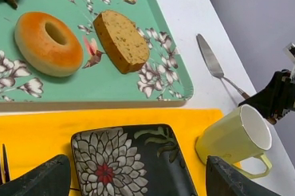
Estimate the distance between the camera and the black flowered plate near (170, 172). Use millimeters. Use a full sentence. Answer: The black flowered plate near (170, 172) has a depth from the camera of 479 mm.
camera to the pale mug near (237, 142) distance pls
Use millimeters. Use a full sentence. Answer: From the viewpoint of this photo, the pale mug near (237, 142) is 491 mm away.
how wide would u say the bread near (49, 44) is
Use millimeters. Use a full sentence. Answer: A grasp on the bread near (49, 44) requires a jaw opening of about 96 mm.
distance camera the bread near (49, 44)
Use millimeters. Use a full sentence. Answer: From the viewpoint of this photo, the bread near (49, 44) is 400 mm away.
